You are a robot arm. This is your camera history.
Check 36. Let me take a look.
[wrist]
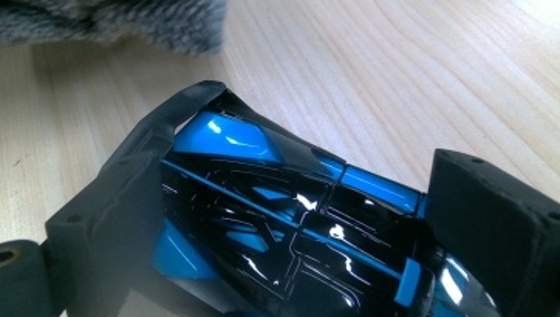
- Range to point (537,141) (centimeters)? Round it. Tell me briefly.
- Maybe 14 cm.
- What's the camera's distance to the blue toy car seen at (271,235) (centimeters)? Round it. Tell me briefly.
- About 9 cm from the camera.
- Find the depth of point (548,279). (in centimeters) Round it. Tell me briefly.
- About 6 cm.
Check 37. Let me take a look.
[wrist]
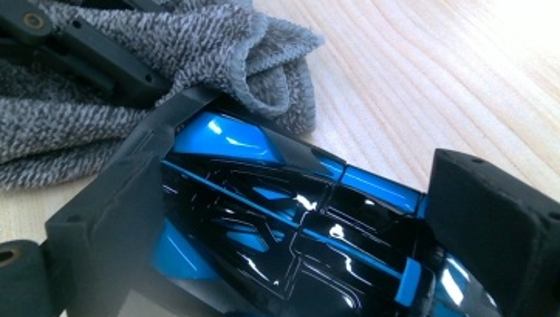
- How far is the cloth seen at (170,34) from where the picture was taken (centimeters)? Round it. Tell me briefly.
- Roughly 11 cm.
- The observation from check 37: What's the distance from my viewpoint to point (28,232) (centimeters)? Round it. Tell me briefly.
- 12 cm or so.
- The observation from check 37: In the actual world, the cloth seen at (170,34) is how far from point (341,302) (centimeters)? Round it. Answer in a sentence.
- It comes to 10 cm.
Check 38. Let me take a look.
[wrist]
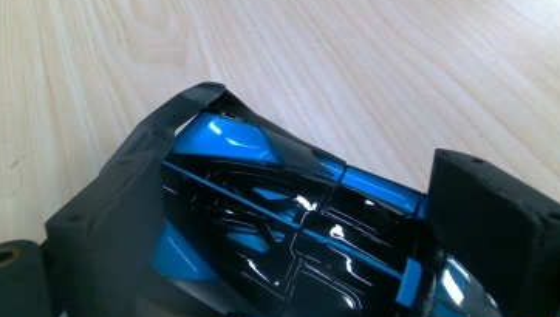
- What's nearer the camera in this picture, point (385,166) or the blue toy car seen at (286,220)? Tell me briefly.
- Closer: the blue toy car seen at (286,220)
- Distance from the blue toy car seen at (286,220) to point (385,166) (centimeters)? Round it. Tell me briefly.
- 6 cm or so.
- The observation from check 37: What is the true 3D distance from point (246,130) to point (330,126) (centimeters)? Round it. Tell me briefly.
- Best guess: 5 cm.
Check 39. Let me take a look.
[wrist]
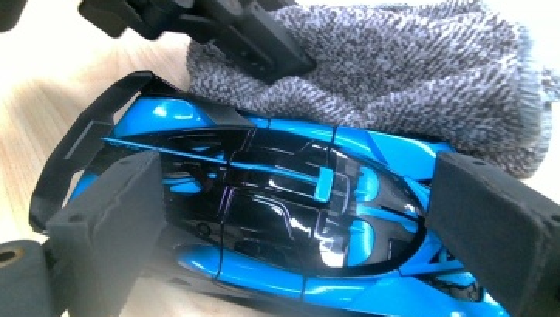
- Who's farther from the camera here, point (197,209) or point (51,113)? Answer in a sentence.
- Point (51,113) is the more distant one.
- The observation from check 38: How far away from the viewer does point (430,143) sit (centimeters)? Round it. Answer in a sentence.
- Point (430,143) sits about 14 cm away.
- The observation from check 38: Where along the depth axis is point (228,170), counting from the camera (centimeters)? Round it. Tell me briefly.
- Somewhere near 10 cm.
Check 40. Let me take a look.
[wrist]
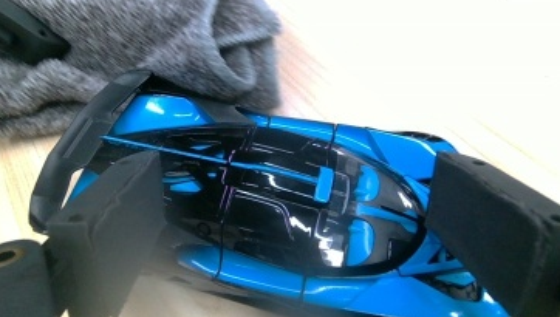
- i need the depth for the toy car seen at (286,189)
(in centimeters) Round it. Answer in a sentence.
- The toy car seen at (286,189) sits about 10 cm away.
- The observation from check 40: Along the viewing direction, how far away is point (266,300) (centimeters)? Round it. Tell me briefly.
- Depth: 10 cm.
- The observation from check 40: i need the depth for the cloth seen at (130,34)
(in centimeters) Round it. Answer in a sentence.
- It's about 14 cm away.
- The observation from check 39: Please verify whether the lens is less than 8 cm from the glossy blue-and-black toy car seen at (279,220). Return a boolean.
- false
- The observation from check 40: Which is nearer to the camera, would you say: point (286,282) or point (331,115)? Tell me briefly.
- Closer: point (286,282)
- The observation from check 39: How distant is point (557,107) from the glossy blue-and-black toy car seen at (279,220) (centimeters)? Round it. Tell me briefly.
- approx 15 cm
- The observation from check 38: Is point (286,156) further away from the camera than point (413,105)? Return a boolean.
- false
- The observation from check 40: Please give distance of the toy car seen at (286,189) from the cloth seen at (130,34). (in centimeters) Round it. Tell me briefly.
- approx 10 cm
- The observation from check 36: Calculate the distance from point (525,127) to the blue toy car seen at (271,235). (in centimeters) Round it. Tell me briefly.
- Close to 12 cm.
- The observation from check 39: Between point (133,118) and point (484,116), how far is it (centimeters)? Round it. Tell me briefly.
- Straight line: 12 cm.
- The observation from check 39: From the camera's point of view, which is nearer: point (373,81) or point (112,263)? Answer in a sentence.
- The nearer one is point (112,263).
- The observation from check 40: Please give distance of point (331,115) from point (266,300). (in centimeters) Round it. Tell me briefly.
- Looks like 9 cm.
